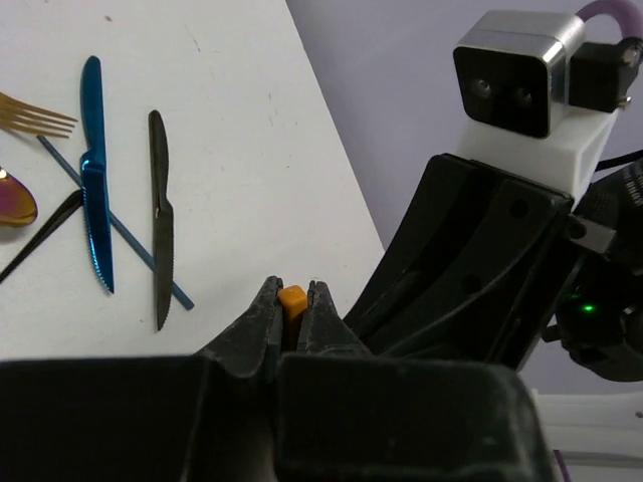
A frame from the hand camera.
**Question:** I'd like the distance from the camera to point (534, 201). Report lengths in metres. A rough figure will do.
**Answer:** 0.14 metres

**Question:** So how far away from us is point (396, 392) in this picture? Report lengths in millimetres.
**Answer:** 33 millimetres

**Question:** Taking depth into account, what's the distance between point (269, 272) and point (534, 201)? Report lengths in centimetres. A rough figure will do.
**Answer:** 36 centimetres

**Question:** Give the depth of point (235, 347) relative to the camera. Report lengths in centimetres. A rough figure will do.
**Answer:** 8 centimetres

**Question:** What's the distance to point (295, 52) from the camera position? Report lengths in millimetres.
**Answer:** 670 millimetres

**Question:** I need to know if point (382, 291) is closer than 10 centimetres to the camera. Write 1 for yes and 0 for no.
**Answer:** 0

